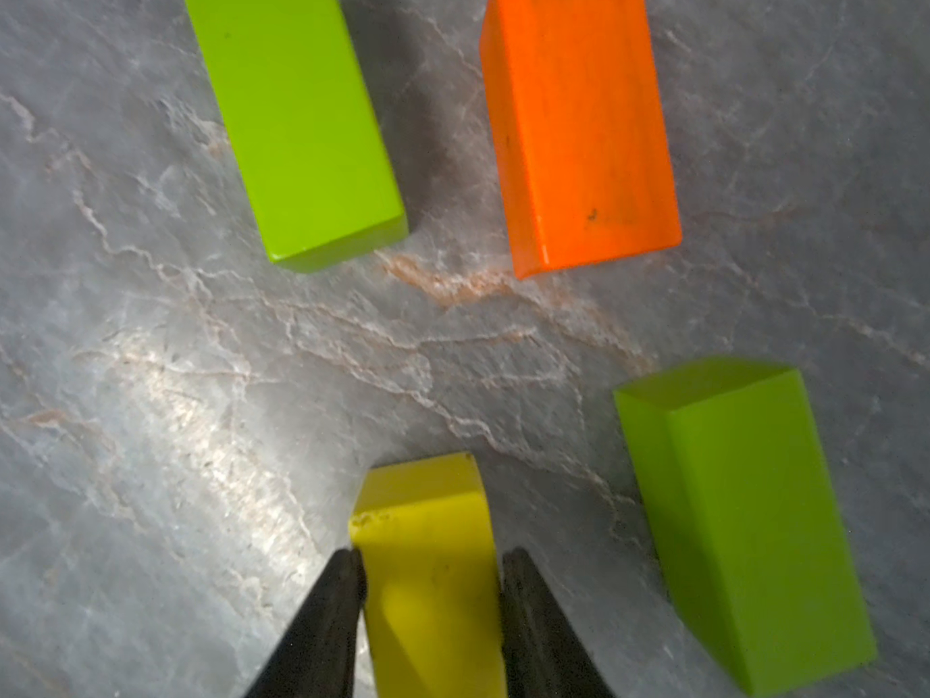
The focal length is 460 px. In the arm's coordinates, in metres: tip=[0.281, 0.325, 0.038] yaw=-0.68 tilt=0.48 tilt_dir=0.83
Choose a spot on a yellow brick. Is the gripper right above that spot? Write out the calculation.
Yellow brick: at (422, 495)
Where the gripper would land: (425, 582)
Offset right in the picture ≈ 0.000 m
Offset up in the picture ≈ 0.016 m
Picture right, in the arm's axes = (cos(yaw), sin(yaw)) = (cos(-0.68), sin(-0.68)) = (0.778, -0.629)
Picture up, in the arm's axes = (-sin(yaw), cos(yaw)) = (0.629, 0.778)
Move = offset right · picture right + offset up · picture up = 0.000 · (0.778, -0.629) + 0.016 · (0.629, 0.778) = (0.010, 0.012) m
Goal = tip + move = (0.281, 0.325) + (0.010, 0.012) = (0.291, 0.337) m
Length of the move = √(0.010² + 0.012²) = 0.016 m
Lined up (within 0.02 m)? 0.016 < 0.02, so yes
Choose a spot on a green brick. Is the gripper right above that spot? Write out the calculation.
Green brick: at (292, 103)
Where the gripper would land: (425, 582)
Offset right in the picture ≈ -0.027 m
Offset up in the picture ≈ 0.091 m
Picture right, in the arm's axes = (cos(yaw), sin(yaw)) = (cos(-0.68), sin(-0.68)) = (0.778, -0.629)
Picture up, in the arm's axes = (-sin(yaw), cos(yaw)) = (0.629, 0.778)
Move = offset right · picture right + offset up · picture up = -0.027 · (0.778, -0.629) + 0.091 · (0.629, 0.778) = (0.036, 0.088) m
Goal = tip + move = (0.281, 0.325) + (0.036, 0.088) = (0.317, 0.413) m
Length of the move = √(0.036² + 0.088²) = 0.095 m
Lined up (within 0.02 m)? 0.095 ≥ 0.02, so no
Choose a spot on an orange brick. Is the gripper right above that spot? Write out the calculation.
Orange brick: at (577, 110)
Where the gripper would land: (425, 582)
Offset right in the picture ≈ 0.030 m
Offset up in the picture ≈ 0.091 m
Picture right, in the arm's axes = (cos(yaw), sin(yaw)) = (cos(-0.68), sin(-0.68)) = (0.778, -0.629)
Picture up, in the arm's axes = (-sin(yaw), cos(yaw)) = (0.629, 0.778)
Move = offset right · picture right + offset up · picture up = 0.030 · (0.778, -0.629) + 0.091 · (0.629, 0.778) = (0.081, 0.052) m
Goal = tip + move = (0.281, 0.325) + (0.081, 0.052) = (0.362, 0.377) m
Length of the move = √(0.081² + 0.052²) = 0.096 m
Lined up (within 0.02 m)? 0.096 ≥ 0.02, so no
